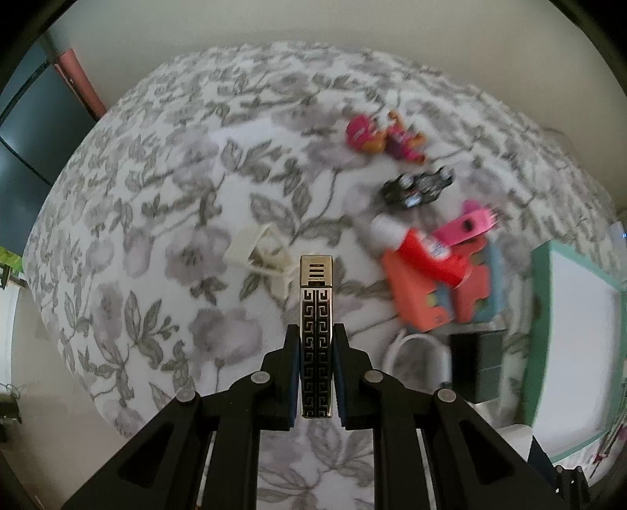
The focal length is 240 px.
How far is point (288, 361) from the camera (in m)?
0.090
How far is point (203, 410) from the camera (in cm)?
6.5
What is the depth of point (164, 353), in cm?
17.0
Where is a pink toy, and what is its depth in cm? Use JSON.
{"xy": [475, 220], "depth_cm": 12.8}
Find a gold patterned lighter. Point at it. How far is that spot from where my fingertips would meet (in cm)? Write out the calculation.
Where the fingertips would meet: pixel (312, 332), depth ≈ 13.1 cm
Gold patterned lighter: pixel (316, 268), depth ≈ 11.4 cm
Ahead = object depth - fingertip depth = 11.4 - 13.1 = -1.7 cm
Right of the fingertips ≈ 0.2 cm
Down from the fingertips ≈ -3.5 cm
Distance = √(ahead² + right² + down²) = √((-1.7)² + 0.2² + (-3.5)²) = 3.9 cm
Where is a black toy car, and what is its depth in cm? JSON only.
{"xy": [410, 190], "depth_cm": 17.1}
